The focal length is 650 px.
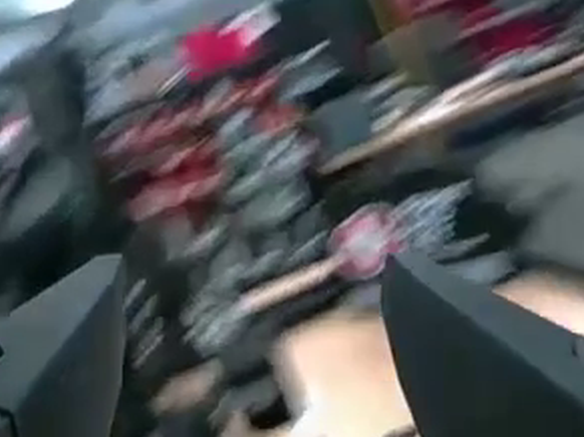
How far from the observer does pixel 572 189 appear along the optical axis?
352.4cm

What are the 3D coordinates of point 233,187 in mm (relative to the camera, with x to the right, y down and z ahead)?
(-217, -113, 2335)

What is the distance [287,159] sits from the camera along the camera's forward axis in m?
2.35

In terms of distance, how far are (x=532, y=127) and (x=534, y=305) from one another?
3.77m

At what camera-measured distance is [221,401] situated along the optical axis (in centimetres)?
31.6

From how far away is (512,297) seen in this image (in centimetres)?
67.1

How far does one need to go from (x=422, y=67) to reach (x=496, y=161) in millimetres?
1034

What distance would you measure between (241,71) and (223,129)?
0.22 metres

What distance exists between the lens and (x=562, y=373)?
7.1 cm

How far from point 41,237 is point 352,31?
4013 mm

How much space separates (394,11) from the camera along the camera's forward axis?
4.14 metres

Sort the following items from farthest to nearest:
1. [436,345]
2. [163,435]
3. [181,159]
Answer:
[181,159] > [163,435] > [436,345]

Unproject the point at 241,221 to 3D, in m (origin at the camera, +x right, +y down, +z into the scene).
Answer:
(-0.192, 0.009, 2.392)

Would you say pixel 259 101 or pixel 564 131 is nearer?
pixel 259 101

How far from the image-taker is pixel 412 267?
0.10 m

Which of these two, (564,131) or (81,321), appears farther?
(564,131)

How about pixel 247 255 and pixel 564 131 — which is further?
pixel 564 131

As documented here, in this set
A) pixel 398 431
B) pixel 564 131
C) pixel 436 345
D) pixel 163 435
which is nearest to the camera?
pixel 436 345

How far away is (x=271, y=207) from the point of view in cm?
237.8

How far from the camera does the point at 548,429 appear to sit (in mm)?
71

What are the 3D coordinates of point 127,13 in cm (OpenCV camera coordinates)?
(-103.3, -129.0, 388.6)

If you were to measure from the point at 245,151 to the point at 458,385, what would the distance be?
2.26 m

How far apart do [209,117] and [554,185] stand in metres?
2.11
